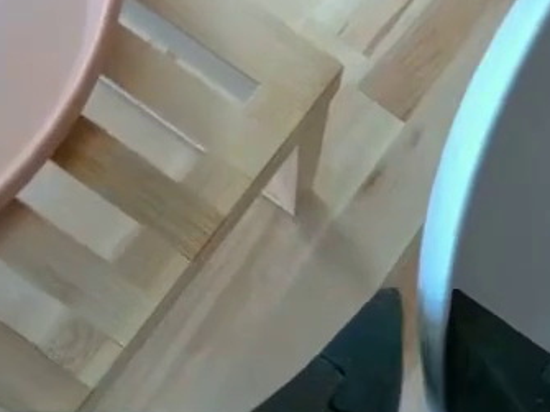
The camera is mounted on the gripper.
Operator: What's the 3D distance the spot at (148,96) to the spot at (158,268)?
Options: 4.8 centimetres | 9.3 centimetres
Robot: 4.8 centimetres
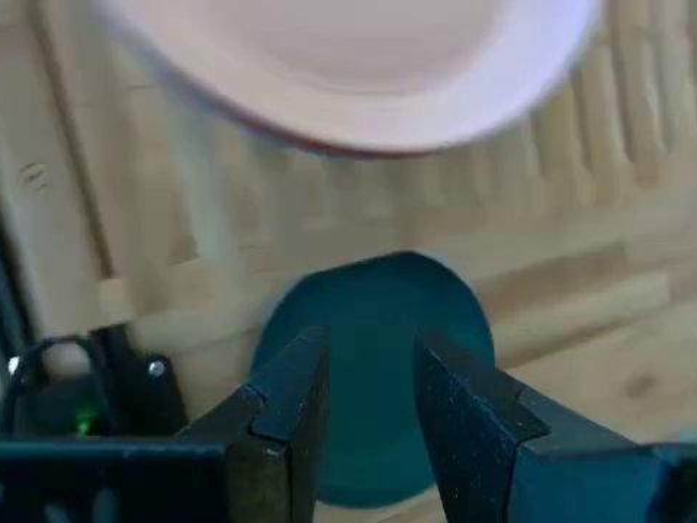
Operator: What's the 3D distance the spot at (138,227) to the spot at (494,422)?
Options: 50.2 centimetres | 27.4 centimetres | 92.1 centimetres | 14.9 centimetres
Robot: 14.9 centimetres
